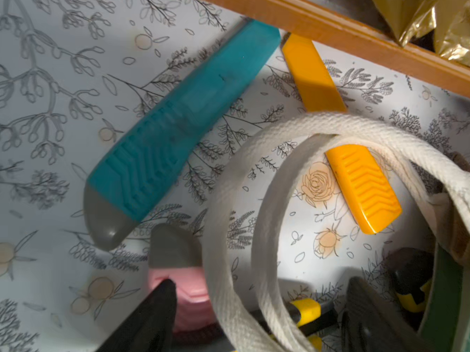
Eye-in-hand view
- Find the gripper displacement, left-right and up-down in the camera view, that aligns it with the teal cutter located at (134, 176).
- Left: 6.3 centimetres, up: 2.4 centimetres.
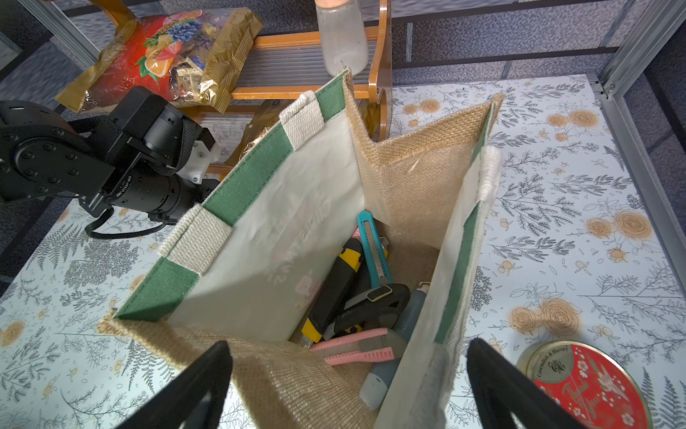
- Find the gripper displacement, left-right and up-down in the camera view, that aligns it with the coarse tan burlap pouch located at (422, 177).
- Right: 6.9 centimetres, up: 1.8 centimetres.
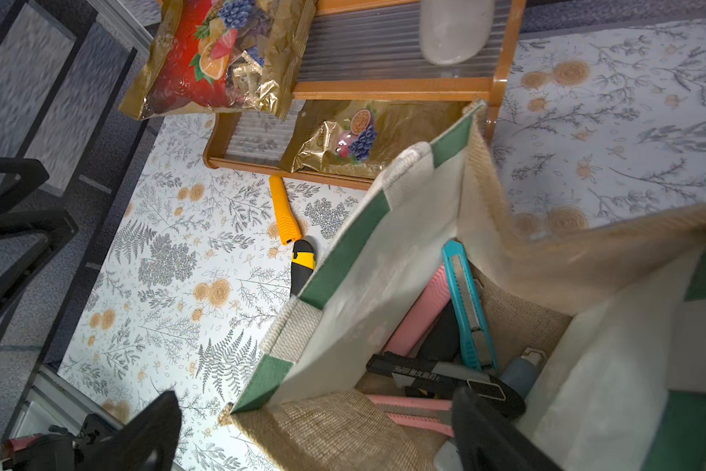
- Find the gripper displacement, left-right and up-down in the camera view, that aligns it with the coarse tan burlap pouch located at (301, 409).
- Left: 1.0 centimetres, down: 12.0 centimetres.
